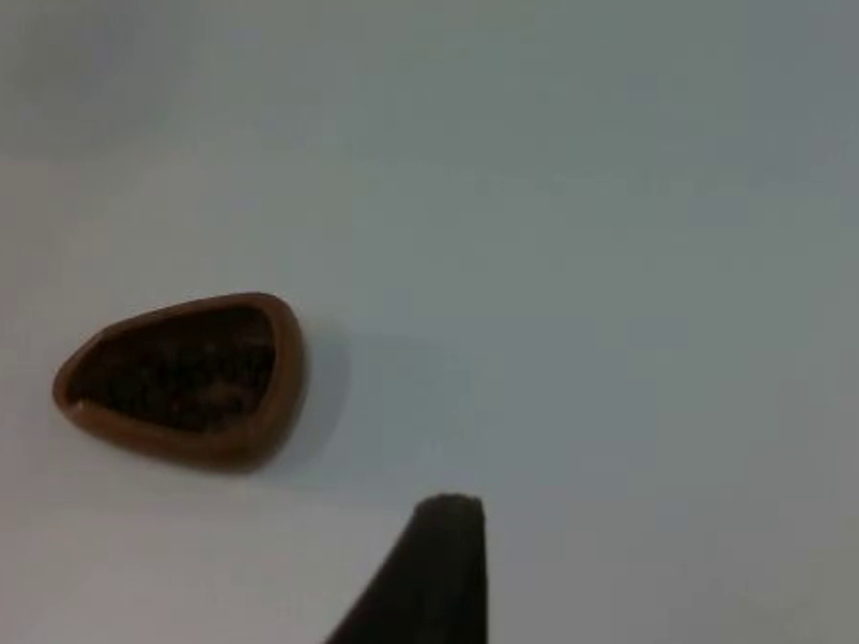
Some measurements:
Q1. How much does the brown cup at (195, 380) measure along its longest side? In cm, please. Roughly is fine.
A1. 10 centimeters

